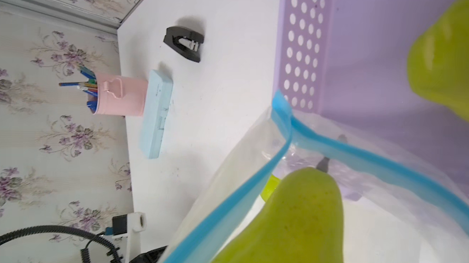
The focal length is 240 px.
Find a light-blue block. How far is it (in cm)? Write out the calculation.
Location: (160, 85)
Edge pixels: (150, 158), (161, 73)
Size in the image = √((161 - 150)² + (158 - 73)²) = 86 px
True size ≈ 19.6 cm
Distance from the camera = focal length × true size / size in the image = 240 × 19.6 / 86 = 54.7 cm
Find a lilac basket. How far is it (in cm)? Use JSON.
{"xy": [359, 5], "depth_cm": 25.4}
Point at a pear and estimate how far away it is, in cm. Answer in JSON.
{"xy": [465, 58], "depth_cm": 17.6}
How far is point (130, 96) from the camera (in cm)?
58.5
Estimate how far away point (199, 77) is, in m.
0.464
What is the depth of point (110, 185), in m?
0.768
